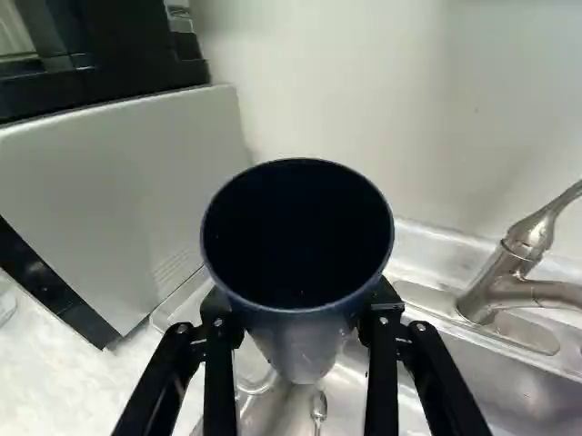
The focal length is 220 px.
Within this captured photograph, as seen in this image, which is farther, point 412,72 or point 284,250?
point 412,72

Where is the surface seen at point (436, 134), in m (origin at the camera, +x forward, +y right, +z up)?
(0.347, 0.223, 0.148)

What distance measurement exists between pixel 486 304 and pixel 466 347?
0.088 m

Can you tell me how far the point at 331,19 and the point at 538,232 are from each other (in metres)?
0.413

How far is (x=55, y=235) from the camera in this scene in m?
0.223

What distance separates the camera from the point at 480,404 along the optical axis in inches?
15.44

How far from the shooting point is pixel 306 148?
46.4cm

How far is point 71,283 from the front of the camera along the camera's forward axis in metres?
0.247

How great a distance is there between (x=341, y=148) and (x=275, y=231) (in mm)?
339

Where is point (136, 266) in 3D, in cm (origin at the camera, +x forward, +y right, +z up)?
(31.4, -23.5, -5.8)

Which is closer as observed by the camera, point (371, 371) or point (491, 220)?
point (371, 371)

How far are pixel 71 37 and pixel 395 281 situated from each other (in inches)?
22.50

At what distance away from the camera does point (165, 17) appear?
286 millimetres

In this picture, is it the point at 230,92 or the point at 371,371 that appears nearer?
the point at 371,371

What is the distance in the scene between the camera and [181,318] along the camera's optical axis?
1.230ft

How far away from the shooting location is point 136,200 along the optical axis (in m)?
0.289

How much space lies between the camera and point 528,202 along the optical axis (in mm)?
339

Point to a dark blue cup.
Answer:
(299, 304)
